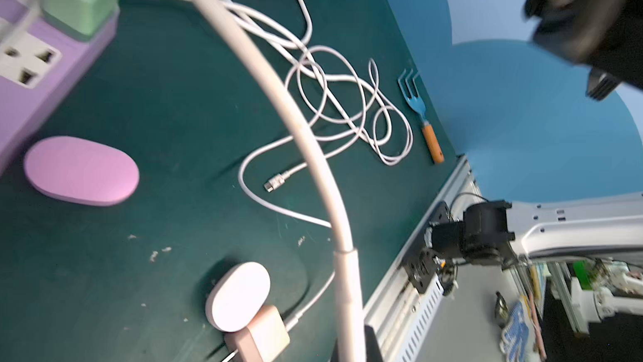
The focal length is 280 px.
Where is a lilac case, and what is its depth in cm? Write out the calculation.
Location: (77, 171)
Edges: (75, 202), (87, 140)
Size in pixels = √((87 - 75)² + (202 - 140)²) = 63 px
Real size ≈ 4.1 cm
Depth = focal length · real size / size in pixels = 280 · 4.1 / 63 = 18.2 cm
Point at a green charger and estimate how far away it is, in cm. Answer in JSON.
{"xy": [77, 6], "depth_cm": 17.4}
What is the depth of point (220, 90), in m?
0.298
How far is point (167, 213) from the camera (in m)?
0.242
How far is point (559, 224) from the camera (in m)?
0.378
